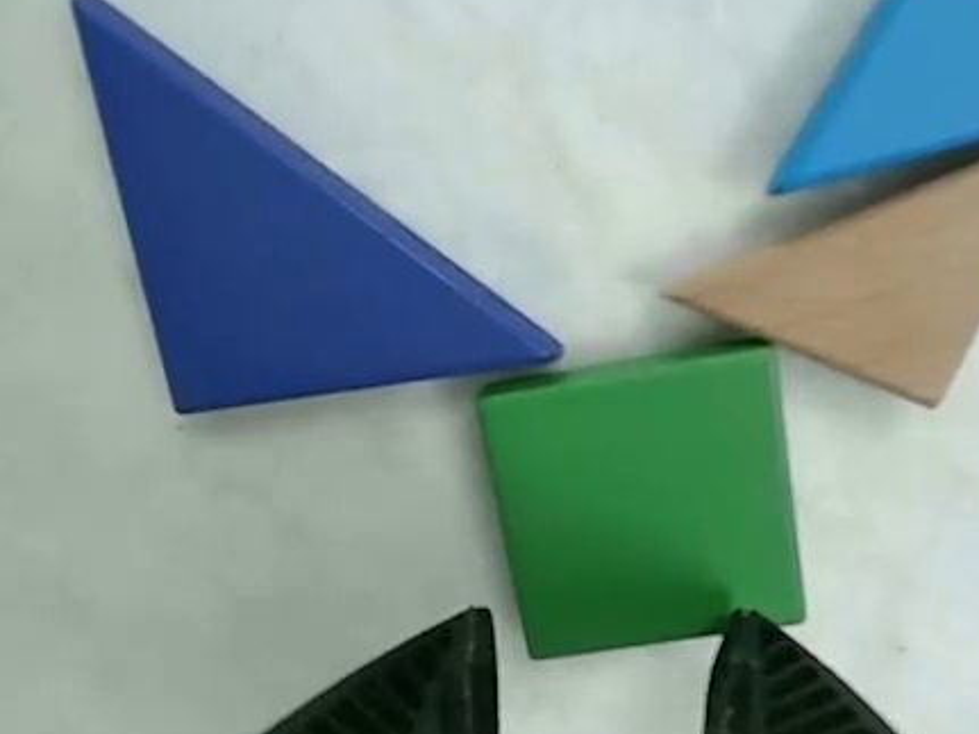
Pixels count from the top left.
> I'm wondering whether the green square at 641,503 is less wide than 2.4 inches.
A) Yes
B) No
A
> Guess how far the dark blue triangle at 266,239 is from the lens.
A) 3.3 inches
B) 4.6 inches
B
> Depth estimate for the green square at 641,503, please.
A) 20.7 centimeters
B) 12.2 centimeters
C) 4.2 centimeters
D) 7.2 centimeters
B
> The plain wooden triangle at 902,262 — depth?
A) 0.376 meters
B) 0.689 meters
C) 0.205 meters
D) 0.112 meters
D
